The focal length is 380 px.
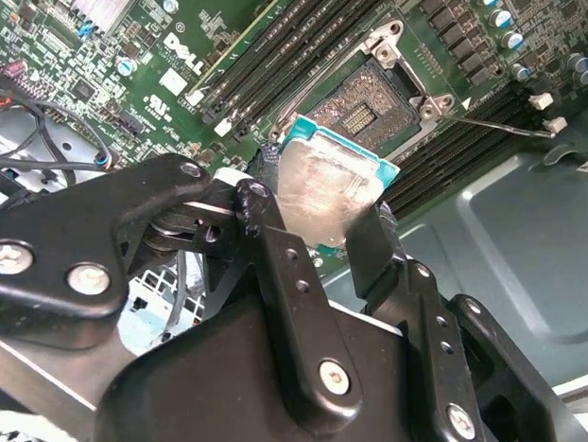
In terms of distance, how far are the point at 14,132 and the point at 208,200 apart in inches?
8.87

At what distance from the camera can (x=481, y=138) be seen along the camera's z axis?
9.56 inches

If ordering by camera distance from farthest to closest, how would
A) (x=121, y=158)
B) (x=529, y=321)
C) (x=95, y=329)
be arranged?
(x=121, y=158) > (x=529, y=321) > (x=95, y=329)

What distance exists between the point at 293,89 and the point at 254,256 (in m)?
0.163

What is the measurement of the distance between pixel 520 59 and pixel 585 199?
8.8 cm

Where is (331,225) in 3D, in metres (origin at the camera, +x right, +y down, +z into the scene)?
(0.015, 0.002, 0.155)

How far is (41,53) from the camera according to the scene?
218 mm

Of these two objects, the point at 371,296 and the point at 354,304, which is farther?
the point at 354,304

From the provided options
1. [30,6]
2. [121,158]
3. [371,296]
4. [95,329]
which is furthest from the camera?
[121,158]

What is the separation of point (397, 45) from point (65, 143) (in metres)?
0.233

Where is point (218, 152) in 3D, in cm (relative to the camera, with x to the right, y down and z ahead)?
(-5.1, -4.6, 25.3)

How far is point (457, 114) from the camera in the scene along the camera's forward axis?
0.234 m

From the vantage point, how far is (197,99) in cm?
21.3

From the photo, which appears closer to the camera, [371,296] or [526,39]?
[371,296]

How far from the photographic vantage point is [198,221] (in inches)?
4.12

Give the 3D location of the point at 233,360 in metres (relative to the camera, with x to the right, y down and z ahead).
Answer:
(-0.010, 0.024, 0.064)

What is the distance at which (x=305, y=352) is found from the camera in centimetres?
6.4

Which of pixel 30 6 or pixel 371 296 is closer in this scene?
pixel 371 296

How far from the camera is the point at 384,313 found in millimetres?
105

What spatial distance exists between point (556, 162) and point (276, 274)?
0.733 feet

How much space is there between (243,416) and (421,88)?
0.212 metres

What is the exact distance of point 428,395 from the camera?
0.070m

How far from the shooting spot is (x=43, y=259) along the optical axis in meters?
0.060
